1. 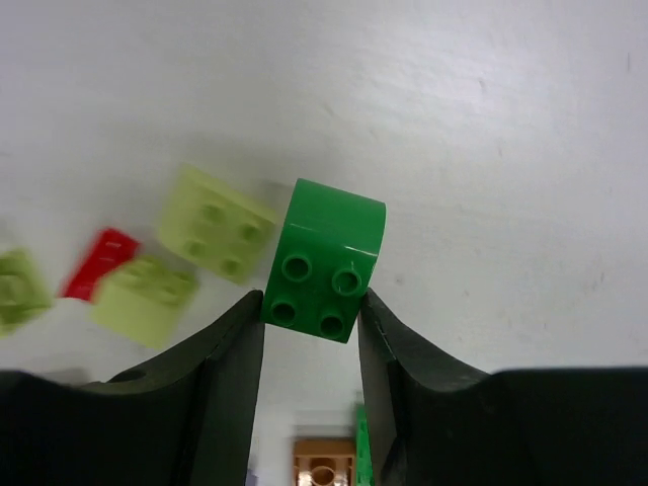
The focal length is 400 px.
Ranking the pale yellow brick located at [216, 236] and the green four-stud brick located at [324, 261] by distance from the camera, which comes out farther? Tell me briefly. The pale yellow brick is farther.
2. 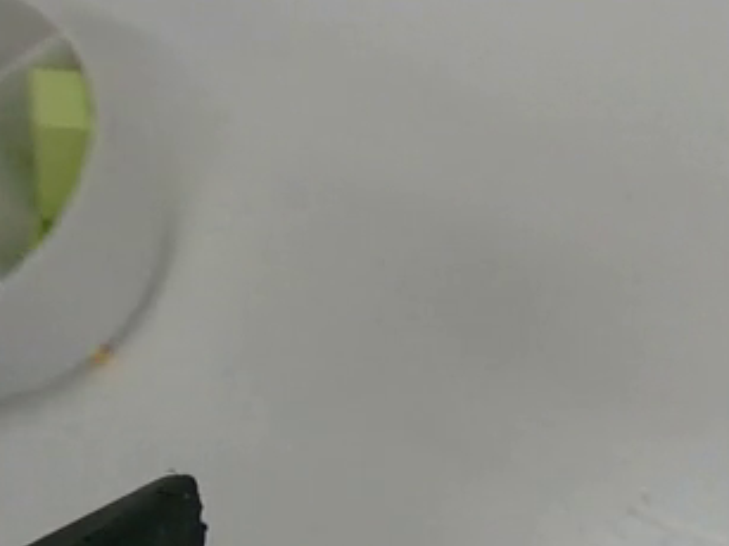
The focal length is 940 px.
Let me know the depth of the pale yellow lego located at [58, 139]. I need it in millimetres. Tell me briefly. About 363 mm.
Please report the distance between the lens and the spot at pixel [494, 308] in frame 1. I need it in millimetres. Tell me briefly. Roughly 193 mm.
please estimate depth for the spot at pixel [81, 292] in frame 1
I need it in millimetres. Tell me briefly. That's 174 mm.
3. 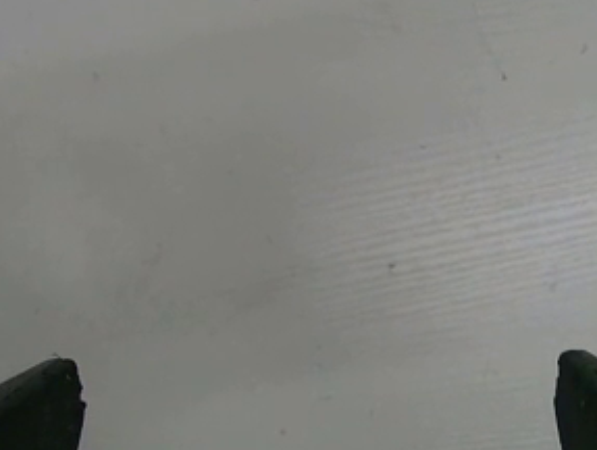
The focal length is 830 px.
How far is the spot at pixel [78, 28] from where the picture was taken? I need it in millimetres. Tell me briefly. Close to 414 mm.
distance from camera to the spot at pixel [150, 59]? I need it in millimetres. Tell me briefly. Depth: 403 mm.
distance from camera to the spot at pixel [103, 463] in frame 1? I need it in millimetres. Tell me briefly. I'd estimate 46 mm.
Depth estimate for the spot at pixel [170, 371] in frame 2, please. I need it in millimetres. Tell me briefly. It's 415 mm away.
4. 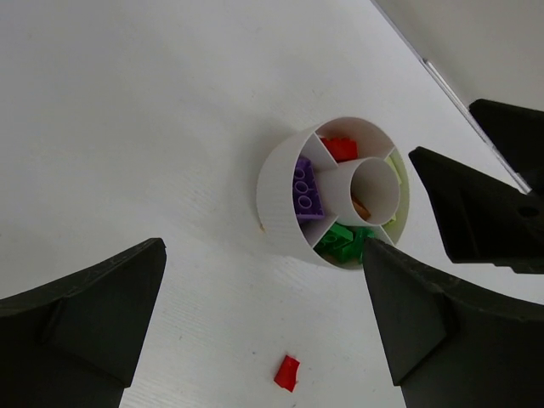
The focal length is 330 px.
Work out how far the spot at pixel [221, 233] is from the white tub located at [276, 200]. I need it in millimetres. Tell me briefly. It's about 81 mm.
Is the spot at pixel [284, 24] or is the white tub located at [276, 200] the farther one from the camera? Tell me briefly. The spot at pixel [284, 24] sits farther back.
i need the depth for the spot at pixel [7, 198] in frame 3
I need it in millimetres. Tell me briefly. I'd say 400 mm.
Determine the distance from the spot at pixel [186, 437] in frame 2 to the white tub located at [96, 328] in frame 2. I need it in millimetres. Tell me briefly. About 57 mm.
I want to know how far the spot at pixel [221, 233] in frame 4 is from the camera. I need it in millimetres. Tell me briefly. Depth: 349 mm.
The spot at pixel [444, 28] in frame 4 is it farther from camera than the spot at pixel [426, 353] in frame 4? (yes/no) Yes.
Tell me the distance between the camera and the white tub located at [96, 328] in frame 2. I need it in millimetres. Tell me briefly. Somewhere near 395 mm.
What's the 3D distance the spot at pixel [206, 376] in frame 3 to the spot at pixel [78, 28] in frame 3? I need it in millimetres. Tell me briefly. Straight line: 184 mm.
